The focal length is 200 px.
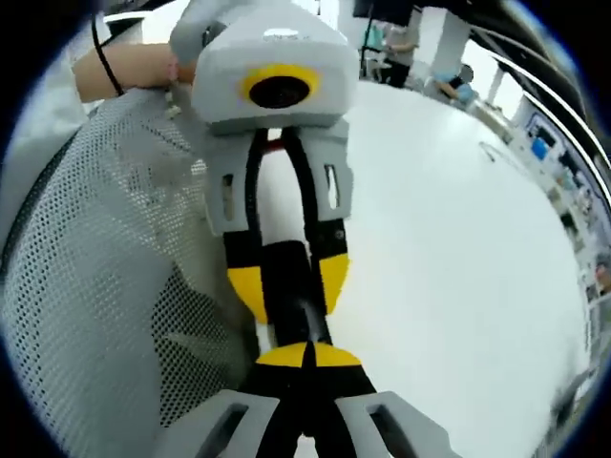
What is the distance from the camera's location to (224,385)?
0.120 m

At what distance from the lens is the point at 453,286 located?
163mm

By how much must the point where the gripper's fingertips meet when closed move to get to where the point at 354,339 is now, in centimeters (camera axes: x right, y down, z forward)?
(2.5, 1.5, 1.2)

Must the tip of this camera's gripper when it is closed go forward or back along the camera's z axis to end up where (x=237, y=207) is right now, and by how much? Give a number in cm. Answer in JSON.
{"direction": "back", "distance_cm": 1.9}

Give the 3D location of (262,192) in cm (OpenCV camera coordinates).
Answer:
(-4.7, -5.8, 20.6)

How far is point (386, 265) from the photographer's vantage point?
17.2 centimetres

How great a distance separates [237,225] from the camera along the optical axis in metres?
0.111

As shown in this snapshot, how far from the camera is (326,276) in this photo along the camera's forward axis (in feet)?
0.421

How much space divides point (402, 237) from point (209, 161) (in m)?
0.181

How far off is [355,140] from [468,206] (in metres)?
0.201

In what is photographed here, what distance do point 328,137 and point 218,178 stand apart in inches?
2.69

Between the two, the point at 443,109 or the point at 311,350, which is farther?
the point at 443,109

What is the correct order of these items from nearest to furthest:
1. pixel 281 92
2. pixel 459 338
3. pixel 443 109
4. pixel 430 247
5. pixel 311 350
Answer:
pixel 281 92 < pixel 311 350 < pixel 459 338 < pixel 430 247 < pixel 443 109

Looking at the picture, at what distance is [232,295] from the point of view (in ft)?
0.508

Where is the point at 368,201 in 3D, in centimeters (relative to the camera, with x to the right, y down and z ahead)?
(6.7, -4.9, 21.0)

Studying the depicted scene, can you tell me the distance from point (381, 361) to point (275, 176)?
0.213 m

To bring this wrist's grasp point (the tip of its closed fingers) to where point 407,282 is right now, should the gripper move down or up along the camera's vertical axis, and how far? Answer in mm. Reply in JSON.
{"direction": "up", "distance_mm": 23}

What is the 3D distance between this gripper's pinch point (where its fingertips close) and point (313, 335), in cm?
1.0

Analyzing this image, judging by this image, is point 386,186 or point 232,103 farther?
point 386,186

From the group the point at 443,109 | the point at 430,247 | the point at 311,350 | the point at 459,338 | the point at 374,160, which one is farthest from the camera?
the point at 443,109

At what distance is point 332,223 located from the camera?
12.2 centimetres

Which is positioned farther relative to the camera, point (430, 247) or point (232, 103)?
point (430, 247)

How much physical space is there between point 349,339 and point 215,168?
14.7cm

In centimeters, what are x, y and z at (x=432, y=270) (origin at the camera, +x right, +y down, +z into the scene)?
(12.5, 2.4, 17.1)

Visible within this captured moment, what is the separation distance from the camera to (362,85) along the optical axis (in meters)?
0.497

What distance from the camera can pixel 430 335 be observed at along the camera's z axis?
13.9 cm

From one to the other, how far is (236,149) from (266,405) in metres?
0.119
